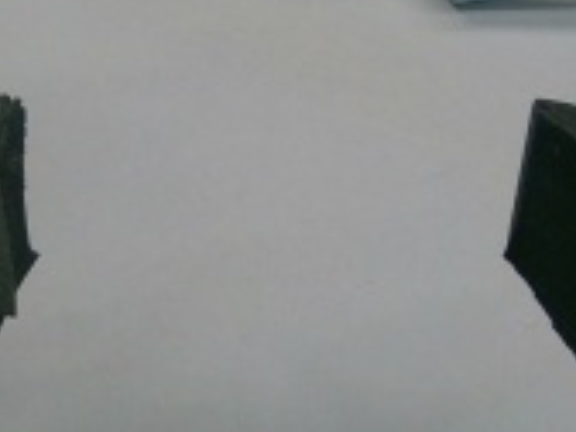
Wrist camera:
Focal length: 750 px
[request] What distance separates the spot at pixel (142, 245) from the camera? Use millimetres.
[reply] 181mm
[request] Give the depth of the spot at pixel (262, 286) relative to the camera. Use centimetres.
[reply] 17.7cm
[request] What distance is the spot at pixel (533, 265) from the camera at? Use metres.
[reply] 0.107m
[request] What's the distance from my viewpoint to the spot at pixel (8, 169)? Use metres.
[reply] 0.097m
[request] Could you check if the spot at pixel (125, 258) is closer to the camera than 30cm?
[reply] yes
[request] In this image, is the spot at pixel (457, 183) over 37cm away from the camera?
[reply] no
